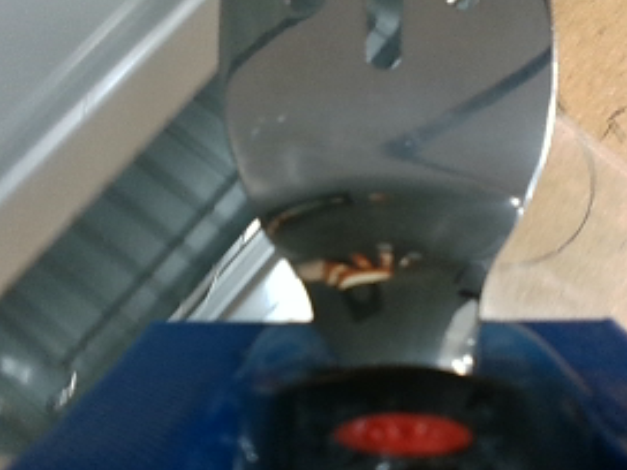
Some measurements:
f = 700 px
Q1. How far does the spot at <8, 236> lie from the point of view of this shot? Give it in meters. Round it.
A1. Approximately 0.17 m.

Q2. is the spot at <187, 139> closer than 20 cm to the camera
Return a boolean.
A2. False

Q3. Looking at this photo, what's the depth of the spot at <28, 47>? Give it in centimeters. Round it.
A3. Approximately 17 cm.

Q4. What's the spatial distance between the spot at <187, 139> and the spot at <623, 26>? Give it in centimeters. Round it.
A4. Approximately 31 cm.

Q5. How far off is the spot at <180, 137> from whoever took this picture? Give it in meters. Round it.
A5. Approximately 0.28 m.

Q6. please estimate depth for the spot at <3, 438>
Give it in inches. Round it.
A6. Approximately 10 in.

